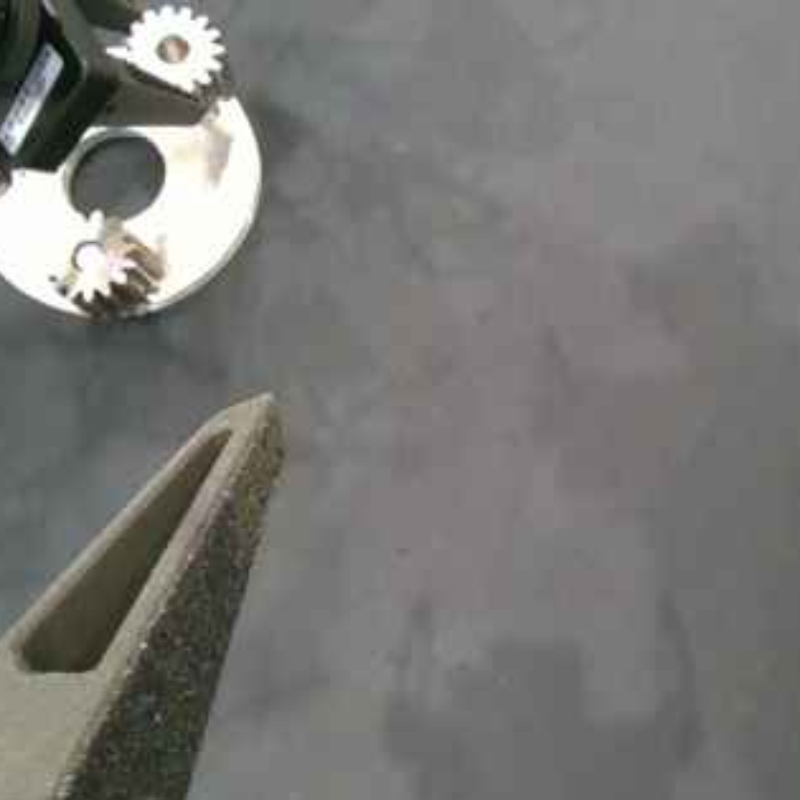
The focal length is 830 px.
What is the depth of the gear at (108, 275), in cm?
36.3
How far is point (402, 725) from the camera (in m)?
0.352
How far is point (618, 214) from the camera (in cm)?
39.3
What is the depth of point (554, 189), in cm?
39.6
